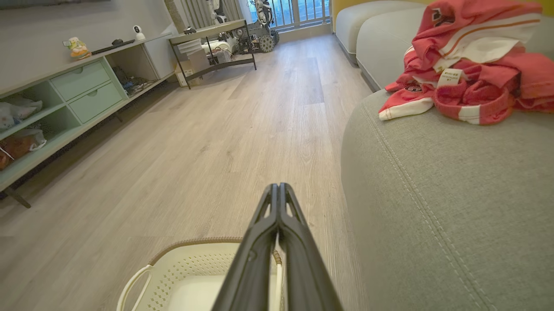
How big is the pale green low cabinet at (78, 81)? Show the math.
Real size ≈ 34.6 cm
Edges: (57, 91), (105, 69)
Size in pixels = √((105 - 57)² + (91 - 69)²) = 53 px
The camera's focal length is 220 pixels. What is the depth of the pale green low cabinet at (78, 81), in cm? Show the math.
Depth = focal length · real size / size in pixels = 220 · 34.6 / 53 = 143.6 cm
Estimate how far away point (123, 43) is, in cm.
185.5
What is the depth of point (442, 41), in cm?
30.6
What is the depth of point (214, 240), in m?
0.474
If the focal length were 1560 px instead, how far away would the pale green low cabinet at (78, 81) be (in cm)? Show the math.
Depth = focal length · real size / size in pixels = 1560 · 34.6 / 53 = 1018.4 cm
